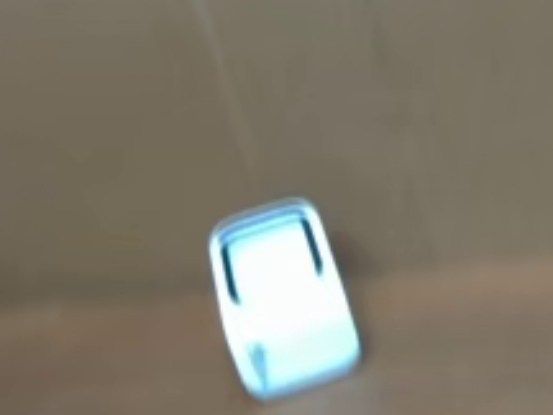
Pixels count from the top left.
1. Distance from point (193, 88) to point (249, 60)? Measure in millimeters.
Just about 60 mm.
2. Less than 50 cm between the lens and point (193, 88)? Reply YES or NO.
NO
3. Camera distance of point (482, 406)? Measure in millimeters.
Roughly 523 mm from the viewpoint.
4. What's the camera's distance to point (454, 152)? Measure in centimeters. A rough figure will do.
Estimated at 66 cm.
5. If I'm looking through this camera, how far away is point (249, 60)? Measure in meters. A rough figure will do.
Roughly 0.69 m.
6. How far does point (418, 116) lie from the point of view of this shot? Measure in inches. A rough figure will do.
Its depth is about 26 in.
